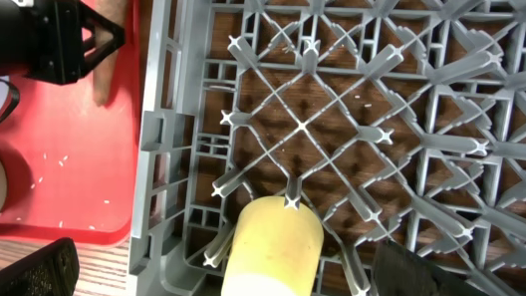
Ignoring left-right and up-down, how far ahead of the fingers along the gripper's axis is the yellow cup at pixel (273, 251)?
In the pointing direction, the distance still to close between the jaws and the yellow cup at pixel (273, 251) is 7.9 cm.

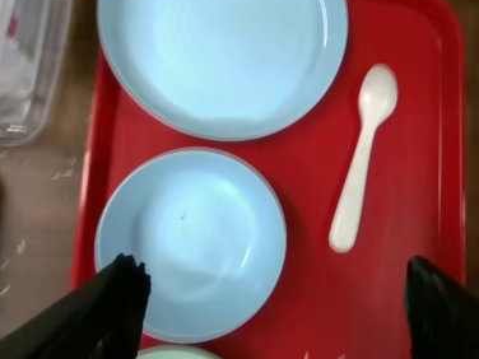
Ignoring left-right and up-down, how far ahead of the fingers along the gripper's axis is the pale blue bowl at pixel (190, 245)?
In the pointing direction, the distance still to close between the jaws and the pale blue bowl at pixel (190, 245) is 16.6 cm.

